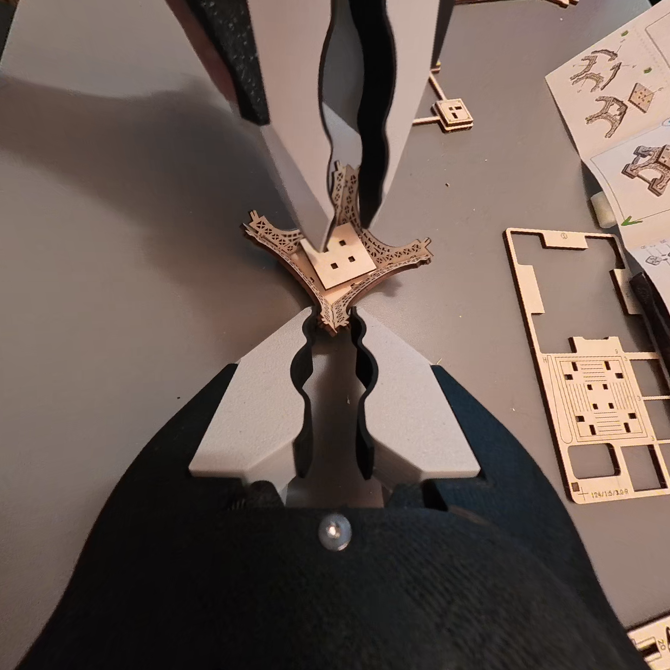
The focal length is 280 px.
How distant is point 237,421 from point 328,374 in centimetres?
7.7

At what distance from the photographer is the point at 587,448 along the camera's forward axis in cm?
15.9

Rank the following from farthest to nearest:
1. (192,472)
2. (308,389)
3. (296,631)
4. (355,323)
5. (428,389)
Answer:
(308,389)
(355,323)
(428,389)
(192,472)
(296,631)

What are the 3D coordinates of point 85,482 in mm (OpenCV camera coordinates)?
(-106, 62, 120)

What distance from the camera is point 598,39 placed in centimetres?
27.9

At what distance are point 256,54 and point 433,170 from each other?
0.161 m

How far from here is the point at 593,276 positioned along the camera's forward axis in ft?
0.638

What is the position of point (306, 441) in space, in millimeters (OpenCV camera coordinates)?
(-8, 28, 74)

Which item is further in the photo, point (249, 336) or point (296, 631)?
point (249, 336)

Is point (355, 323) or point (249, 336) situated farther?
point (249, 336)

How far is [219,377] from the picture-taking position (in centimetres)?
8.8

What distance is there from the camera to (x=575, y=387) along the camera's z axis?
0.543 feet

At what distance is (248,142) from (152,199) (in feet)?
0.230

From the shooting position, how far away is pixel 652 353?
18.0 centimetres

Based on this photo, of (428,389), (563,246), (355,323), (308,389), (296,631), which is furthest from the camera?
(563,246)

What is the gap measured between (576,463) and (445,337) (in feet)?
0.318

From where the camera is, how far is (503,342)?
0.557ft

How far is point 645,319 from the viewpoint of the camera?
0.615ft

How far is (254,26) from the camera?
0.070m

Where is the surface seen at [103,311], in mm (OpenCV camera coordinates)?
(-115, -12, 140)

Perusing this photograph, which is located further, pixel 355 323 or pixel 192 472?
pixel 355 323

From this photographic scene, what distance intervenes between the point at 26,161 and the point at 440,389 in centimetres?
23.9

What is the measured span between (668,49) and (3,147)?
436 millimetres
